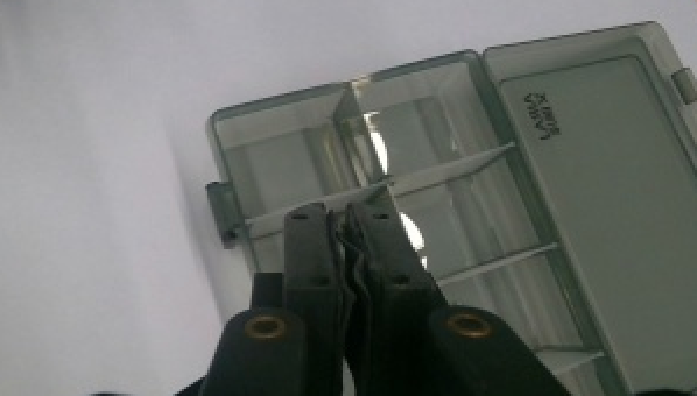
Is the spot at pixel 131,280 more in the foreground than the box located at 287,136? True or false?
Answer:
True.
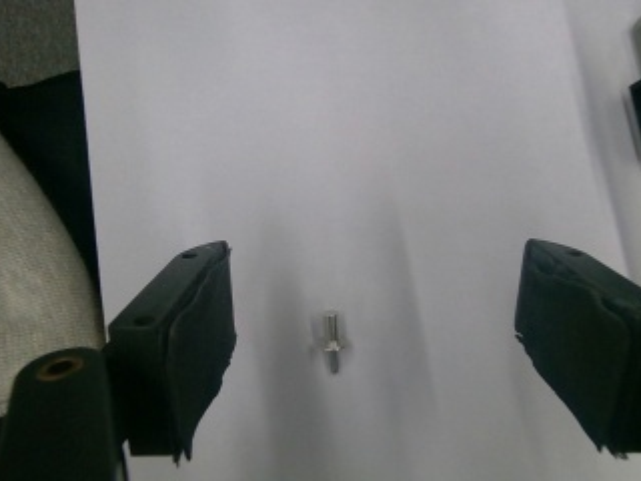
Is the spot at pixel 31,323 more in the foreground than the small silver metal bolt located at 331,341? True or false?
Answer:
False.
